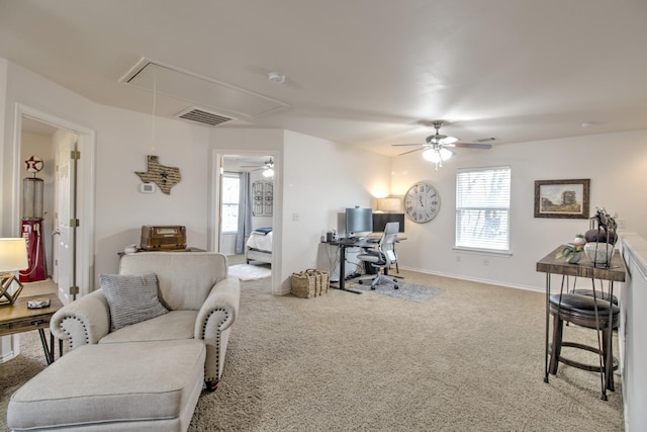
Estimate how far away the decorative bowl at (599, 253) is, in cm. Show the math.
Opposite edges: (584, 252), (614, 252)
Real size: about 20.8 cm
Size in the image = 614 - 584 = 30 px
Focal length: about 330 px
Distance from the camera = focal length * real size / size in the image = 330 * 20.8 / 30 = 228.8 cm
